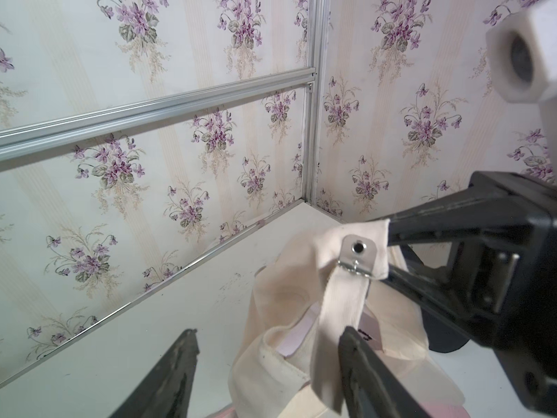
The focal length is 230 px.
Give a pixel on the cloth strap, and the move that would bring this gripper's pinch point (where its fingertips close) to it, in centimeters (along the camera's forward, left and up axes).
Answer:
(337, 318), offset (1.3, -3.0, 0.3)

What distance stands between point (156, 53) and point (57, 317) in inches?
21.27

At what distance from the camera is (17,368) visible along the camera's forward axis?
452mm

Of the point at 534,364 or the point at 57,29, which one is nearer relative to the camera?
the point at 534,364

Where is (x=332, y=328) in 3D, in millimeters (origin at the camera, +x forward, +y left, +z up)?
(106, -24, -50)

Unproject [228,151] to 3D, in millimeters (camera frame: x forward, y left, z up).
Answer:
(623, 137, 145)

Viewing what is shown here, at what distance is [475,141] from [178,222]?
2.286 feet

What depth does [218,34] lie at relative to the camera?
488mm

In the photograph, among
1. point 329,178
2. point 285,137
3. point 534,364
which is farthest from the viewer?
point 329,178

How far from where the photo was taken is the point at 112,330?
0.50 meters

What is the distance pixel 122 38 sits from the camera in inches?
15.17

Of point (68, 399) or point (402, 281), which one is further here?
point (68, 399)

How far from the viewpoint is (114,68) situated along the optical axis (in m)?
0.39

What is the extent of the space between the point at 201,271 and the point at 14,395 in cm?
37.8

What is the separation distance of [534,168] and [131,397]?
2.173 ft

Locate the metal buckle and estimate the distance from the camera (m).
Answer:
[356,258], 0.121 m

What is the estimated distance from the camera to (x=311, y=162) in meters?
0.83

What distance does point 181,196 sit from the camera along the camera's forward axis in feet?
1.91

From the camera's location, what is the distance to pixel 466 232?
10.8cm
